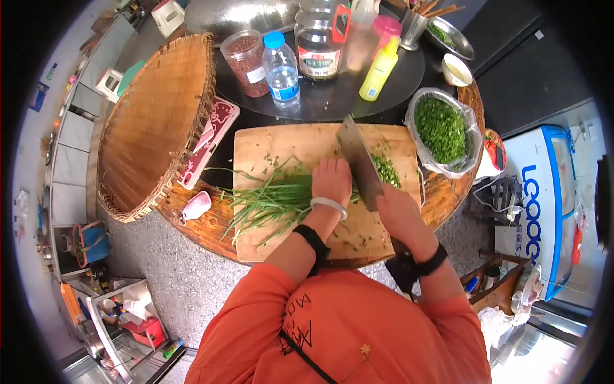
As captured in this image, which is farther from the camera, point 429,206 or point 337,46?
point 429,206

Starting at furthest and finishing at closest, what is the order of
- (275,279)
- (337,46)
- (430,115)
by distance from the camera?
(430,115), (337,46), (275,279)

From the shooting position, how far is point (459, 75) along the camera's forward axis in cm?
44.8

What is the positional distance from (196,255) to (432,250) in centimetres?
144.0

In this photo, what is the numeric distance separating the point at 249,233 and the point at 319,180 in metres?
0.189

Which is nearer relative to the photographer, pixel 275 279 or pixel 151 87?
pixel 275 279

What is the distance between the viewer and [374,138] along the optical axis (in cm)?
42.8

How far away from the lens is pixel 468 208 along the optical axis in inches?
49.85

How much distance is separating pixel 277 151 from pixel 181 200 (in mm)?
291

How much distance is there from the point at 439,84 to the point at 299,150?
0.544 meters

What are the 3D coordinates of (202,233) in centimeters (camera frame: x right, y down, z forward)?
(-27.9, 7.4, 44.2)

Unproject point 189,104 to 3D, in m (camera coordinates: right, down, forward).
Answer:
(-0.330, -0.265, 0.402)

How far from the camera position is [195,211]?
16.67 inches

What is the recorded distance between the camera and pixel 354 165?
398 millimetres

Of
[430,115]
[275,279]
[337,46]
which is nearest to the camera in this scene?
[275,279]

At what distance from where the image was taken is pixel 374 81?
369mm

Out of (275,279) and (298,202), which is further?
(298,202)

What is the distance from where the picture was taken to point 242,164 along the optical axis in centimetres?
42.6

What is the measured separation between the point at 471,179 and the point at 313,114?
0.556 metres

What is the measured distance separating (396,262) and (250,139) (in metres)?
0.396

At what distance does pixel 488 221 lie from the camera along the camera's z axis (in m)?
1.247

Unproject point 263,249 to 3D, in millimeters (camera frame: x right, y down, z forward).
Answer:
(-105, 100, 411)

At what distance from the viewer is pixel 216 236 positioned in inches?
17.42
